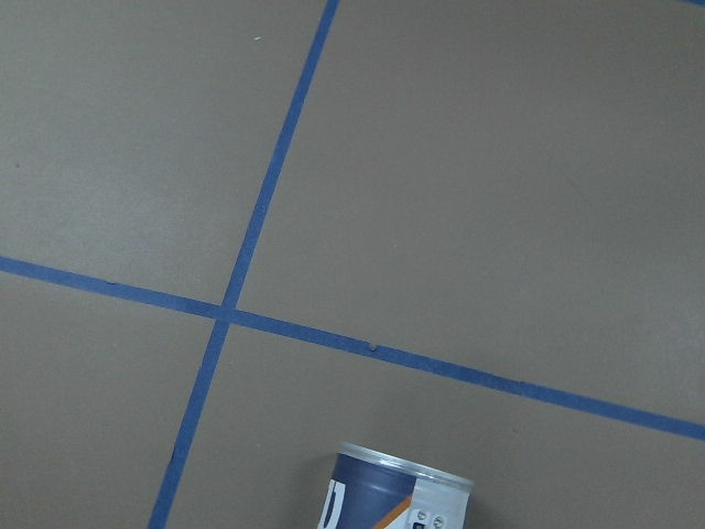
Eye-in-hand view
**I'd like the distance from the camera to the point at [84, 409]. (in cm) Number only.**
31.5

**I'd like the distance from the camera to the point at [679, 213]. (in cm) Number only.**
32.3

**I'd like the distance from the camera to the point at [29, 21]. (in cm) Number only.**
38.7

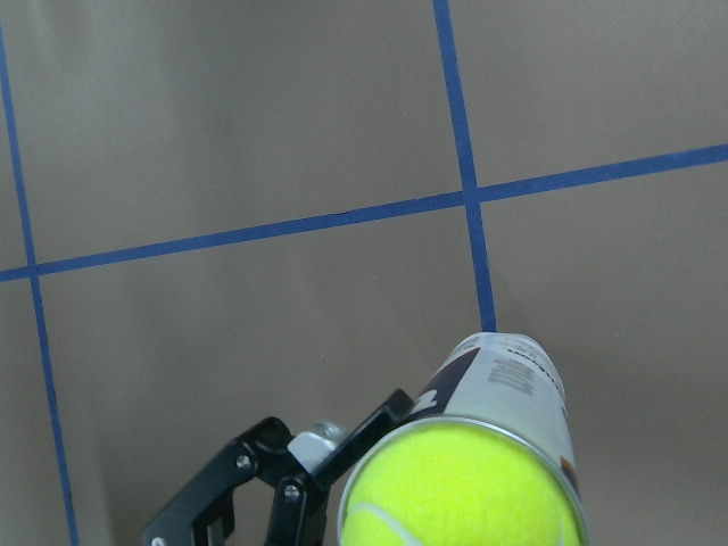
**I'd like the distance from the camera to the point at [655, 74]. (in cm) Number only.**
31.8

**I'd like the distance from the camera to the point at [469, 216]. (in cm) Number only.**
35.6

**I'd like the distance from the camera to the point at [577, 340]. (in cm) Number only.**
34.1

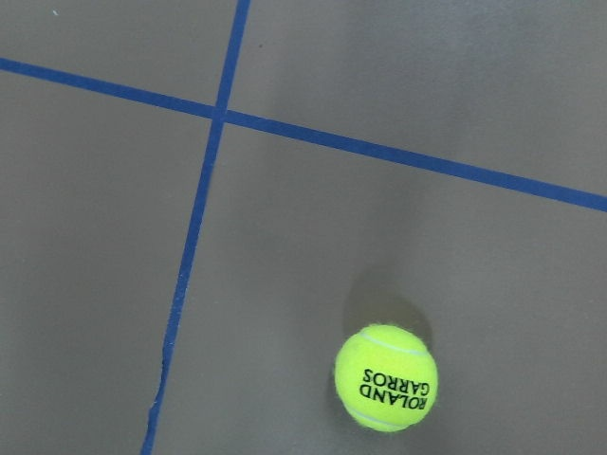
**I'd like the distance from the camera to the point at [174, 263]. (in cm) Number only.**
36.3

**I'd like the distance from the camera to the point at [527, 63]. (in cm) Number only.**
30.2

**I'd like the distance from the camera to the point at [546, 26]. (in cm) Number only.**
29.8

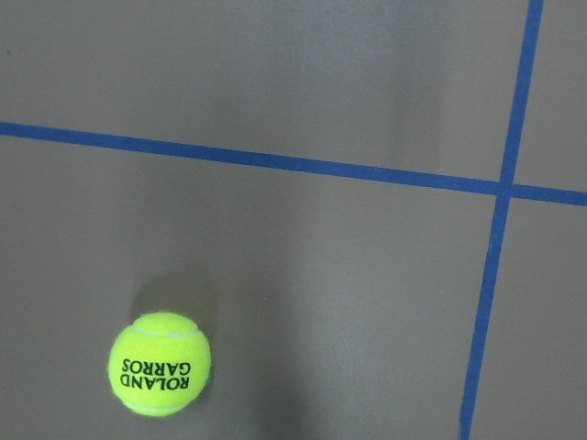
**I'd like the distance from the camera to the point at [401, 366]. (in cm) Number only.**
32.6

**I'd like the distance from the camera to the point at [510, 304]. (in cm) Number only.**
31.8

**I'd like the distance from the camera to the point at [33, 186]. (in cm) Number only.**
32.8

